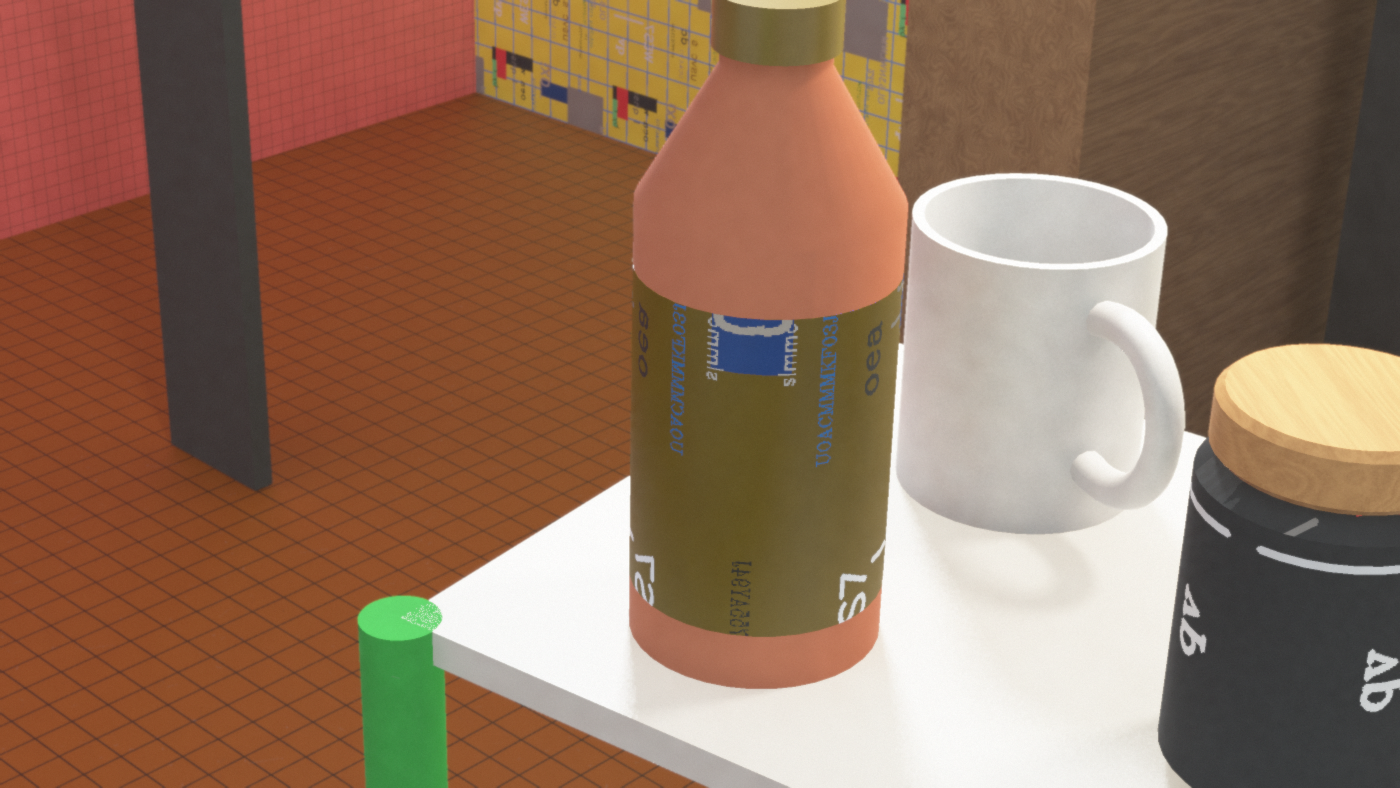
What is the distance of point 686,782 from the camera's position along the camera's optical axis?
2.782 metres

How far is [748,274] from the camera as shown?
518mm

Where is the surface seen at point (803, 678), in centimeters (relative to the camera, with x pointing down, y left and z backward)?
(6.9, -2.5, -56.7)

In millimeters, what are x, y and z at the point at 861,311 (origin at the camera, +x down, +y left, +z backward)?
(-19, -37, -530)

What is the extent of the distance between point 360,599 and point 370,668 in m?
2.584

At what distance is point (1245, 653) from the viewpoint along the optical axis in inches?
19.69

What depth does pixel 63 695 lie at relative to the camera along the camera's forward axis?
2915 mm

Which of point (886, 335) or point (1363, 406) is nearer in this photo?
point (1363, 406)

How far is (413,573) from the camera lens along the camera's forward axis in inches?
126.01

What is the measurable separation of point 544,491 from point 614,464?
13.3 cm

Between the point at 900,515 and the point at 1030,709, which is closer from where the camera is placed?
the point at 1030,709

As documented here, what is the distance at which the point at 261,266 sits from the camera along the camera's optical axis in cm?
413.6

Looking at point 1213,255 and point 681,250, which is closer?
point 681,250

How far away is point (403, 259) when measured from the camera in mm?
4179

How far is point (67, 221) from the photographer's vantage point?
430.1 cm

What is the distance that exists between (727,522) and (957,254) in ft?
0.366

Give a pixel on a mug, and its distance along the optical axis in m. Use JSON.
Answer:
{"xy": [1035, 356], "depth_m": 0.614}

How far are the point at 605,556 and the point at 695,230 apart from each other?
0.430ft
